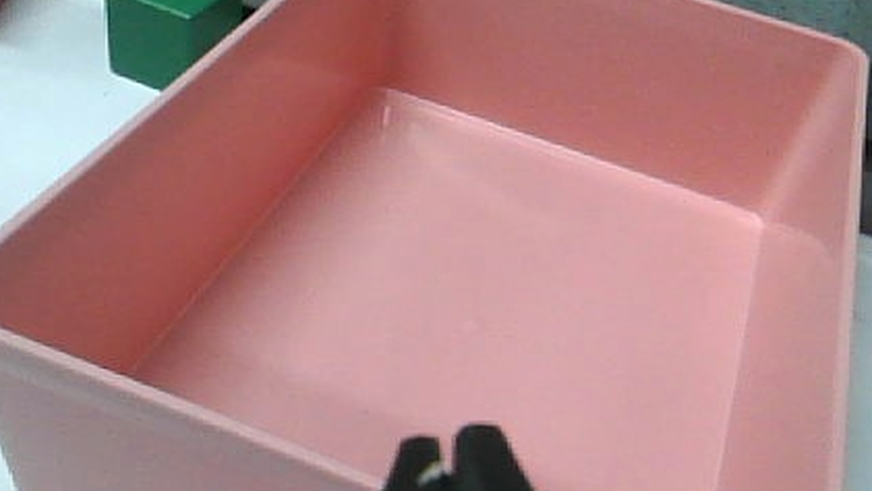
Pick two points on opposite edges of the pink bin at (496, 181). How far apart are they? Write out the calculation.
Real size ≈ 24.8 cm
Edges: (24, 212), (845, 350)
Size in pixels = sqrt((845 - 24)^2 + (350 - 212)^2) = 833 px
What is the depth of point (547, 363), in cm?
41.5
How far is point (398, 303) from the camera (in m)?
0.426
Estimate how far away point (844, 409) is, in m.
0.295
